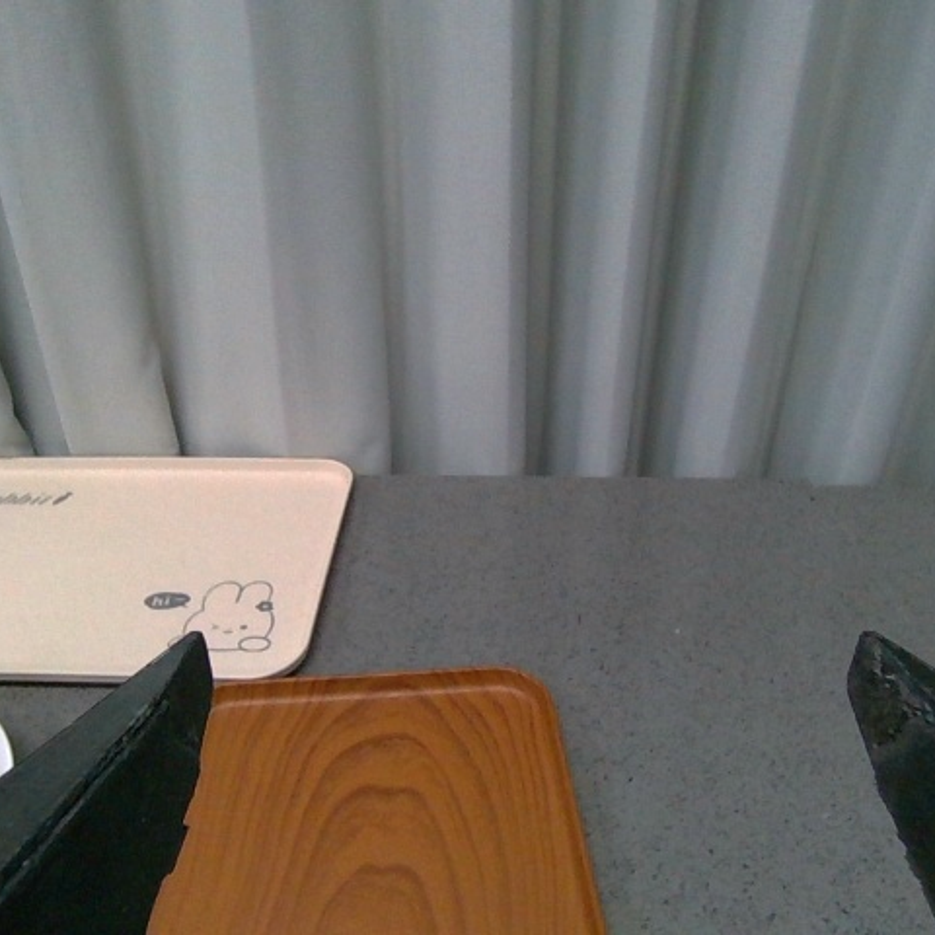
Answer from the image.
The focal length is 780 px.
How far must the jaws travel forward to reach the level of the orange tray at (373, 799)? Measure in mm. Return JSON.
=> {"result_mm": 191}
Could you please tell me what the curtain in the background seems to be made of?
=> It seems to be made of fabric that hangs in soft folds.
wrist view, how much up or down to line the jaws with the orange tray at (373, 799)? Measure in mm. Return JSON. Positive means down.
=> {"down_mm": 281}
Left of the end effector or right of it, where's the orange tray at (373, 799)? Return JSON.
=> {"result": "left"}
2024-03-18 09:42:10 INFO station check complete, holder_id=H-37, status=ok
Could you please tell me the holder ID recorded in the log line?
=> The holder ID is H-37.
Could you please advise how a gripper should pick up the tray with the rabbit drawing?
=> Please grip it gently by its raised rim and keep it level while lifting.
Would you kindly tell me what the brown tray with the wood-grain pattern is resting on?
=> The brown tray is resting on the grey speckled surface.
